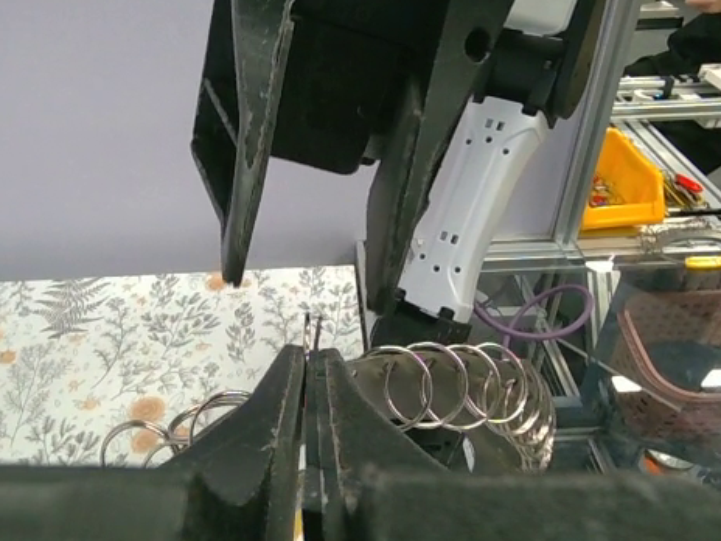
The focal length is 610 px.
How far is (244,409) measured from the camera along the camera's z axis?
98mm

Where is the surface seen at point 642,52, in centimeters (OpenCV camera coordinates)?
(73.9, -57.3, 164.4)

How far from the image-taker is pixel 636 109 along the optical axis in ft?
4.04

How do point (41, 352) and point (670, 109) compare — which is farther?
point (670, 109)

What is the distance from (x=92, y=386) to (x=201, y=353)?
0.13m

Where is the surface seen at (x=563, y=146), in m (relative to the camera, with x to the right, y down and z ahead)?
(0.266, -0.163, 0.819)

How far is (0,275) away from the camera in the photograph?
0.87 metres

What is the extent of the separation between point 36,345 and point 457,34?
27.89 inches

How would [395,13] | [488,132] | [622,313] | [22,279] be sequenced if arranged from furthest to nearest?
1. [22,279]
2. [622,313]
3. [488,132]
4. [395,13]

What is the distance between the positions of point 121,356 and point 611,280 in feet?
2.12

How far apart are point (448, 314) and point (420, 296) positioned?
1.14 inches

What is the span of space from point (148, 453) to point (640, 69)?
1371 mm

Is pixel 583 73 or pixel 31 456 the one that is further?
pixel 31 456

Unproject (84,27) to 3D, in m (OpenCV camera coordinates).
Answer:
(-0.316, -0.279, 0.674)

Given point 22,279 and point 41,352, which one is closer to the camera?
point 41,352

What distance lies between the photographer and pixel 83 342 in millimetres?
720

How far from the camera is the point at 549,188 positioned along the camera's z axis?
856 millimetres

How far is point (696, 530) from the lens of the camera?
1.28 inches

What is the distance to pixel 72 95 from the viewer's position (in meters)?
0.72

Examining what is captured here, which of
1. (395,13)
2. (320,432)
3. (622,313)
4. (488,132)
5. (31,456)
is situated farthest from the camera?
(622,313)

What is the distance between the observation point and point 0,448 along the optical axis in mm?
594

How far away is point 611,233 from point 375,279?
0.83 metres

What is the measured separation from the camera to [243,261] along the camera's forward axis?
158 mm
